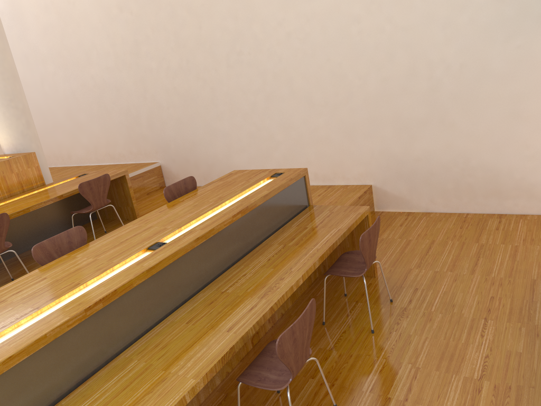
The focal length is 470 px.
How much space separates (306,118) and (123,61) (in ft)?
9.39

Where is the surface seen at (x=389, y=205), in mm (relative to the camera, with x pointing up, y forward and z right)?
(-32, 5188, 1313)

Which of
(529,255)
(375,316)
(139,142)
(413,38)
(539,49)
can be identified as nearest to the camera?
(375,316)

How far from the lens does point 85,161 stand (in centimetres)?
766

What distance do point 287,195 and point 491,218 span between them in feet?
7.24

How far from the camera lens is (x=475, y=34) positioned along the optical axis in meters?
4.19

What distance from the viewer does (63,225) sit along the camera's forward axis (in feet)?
17.9

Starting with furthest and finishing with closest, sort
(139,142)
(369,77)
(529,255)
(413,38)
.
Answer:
(139,142), (369,77), (413,38), (529,255)

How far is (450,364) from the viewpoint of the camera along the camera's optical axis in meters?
2.69

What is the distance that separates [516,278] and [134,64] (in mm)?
5298

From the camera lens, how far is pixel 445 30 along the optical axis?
14.1ft

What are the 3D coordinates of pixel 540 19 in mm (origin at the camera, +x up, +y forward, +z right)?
(1533, 3913, 2257)

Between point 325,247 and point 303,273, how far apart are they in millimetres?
371

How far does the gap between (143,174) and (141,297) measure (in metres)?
4.34

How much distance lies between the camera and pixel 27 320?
214 cm

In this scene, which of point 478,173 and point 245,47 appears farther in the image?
point 245,47

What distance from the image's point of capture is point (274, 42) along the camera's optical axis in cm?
521

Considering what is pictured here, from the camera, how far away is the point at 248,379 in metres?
2.28

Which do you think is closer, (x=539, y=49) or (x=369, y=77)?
(x=539, y=49)

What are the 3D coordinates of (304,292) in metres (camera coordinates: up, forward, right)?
(-0.72, 3.79, 0.27)

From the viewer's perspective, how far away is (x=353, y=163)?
17.2ft

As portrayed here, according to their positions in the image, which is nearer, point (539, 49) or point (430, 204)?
point (539, 49)

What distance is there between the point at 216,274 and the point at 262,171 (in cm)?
137
